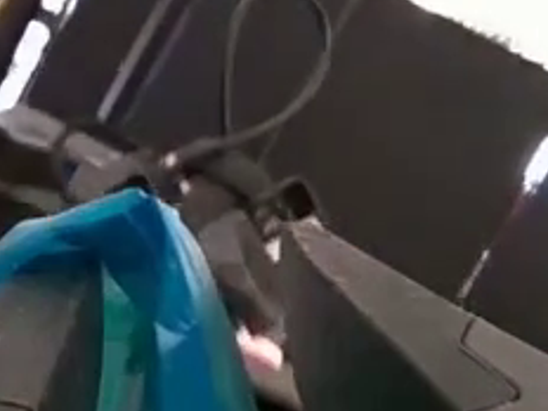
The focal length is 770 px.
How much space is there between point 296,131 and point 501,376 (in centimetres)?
242.5

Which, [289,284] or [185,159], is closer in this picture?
[289,284]

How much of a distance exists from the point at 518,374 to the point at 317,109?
2429 mm

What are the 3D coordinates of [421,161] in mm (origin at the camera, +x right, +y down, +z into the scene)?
(445, -142, 2506)

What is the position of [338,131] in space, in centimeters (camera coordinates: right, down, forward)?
(19.5, -23.8, 248.6)

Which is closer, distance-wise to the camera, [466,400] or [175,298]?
[466,400]

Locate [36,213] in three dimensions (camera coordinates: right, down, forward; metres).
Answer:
(-0.302, 0.012, 0.948)

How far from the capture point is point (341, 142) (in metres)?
2.490

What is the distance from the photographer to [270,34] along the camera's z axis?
7.881 feet

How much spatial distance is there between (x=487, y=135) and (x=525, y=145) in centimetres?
11.3

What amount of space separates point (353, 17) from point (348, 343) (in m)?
2.454

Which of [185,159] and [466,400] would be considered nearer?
[466,400]

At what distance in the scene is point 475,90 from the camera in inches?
98.40

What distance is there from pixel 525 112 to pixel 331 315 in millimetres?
2552

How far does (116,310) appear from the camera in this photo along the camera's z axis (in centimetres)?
9.3

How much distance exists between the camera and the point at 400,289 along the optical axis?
3.41 inches

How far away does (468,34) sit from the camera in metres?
2.484

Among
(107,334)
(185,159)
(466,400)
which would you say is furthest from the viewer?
(185,159)

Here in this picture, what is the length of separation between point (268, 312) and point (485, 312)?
2276 mm

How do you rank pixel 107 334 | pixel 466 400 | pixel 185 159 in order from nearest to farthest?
1. pixel 466 400
2. pixel 107 334
3. pixel 185 159

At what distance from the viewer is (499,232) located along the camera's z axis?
8.306 feet

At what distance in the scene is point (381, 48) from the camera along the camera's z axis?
8.097ft

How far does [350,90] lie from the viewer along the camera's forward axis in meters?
2.475
